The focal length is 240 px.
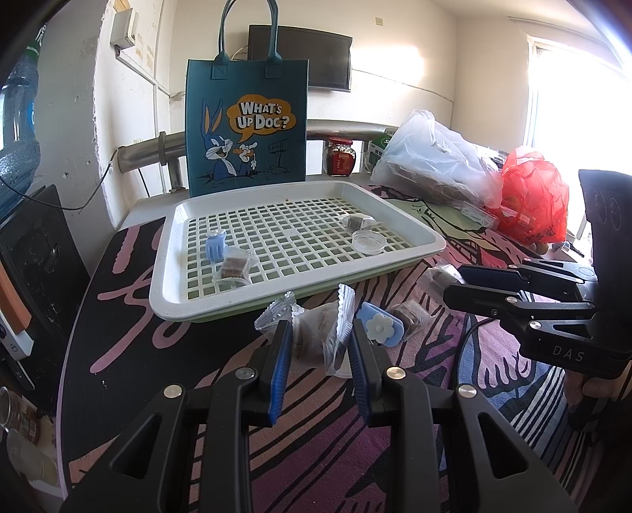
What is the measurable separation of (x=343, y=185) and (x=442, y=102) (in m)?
2.407

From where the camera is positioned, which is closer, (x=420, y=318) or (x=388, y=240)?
(x=420, y=318)

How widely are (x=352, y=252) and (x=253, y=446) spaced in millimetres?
219

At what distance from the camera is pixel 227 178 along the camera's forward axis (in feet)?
1.496

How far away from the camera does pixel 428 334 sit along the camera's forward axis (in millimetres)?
195

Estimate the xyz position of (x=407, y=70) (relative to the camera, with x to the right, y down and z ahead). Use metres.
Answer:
(0.795, -1.723, 1.534)

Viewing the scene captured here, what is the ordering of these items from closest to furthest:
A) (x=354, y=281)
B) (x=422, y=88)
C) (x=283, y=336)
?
(x=283, y=336) < (x=354, y=281) < (x=422, y=88)

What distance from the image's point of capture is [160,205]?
413mm

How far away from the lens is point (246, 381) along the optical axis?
0.074m

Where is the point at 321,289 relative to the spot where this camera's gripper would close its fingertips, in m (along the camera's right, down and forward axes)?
(0.004, -0.012, 0.085)

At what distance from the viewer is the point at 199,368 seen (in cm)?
15.5

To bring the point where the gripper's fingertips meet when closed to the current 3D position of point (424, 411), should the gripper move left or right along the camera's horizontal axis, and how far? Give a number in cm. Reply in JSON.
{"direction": "right", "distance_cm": 3.2}

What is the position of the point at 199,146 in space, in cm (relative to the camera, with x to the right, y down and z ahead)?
(-23.1, -23.2, 39.4)

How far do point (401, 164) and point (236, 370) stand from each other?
547 mm

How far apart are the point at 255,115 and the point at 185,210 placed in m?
0.252

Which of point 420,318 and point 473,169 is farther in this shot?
point 473,169

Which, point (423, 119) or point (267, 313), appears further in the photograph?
point (423, 119)

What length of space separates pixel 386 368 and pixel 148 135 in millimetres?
983

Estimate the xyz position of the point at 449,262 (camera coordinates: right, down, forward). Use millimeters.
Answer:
(176, -3, 291)

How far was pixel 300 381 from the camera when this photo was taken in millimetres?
156

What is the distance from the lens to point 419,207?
0.445 meters

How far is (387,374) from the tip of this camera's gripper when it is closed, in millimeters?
60

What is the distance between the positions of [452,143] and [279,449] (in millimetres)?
601

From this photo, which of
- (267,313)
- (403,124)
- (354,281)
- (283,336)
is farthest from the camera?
(403,124)

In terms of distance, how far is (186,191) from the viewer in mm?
477

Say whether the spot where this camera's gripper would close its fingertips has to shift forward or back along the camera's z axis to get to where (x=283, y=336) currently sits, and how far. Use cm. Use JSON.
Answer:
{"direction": "back", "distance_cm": 2.8}

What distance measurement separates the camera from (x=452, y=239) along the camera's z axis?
350 millimetres
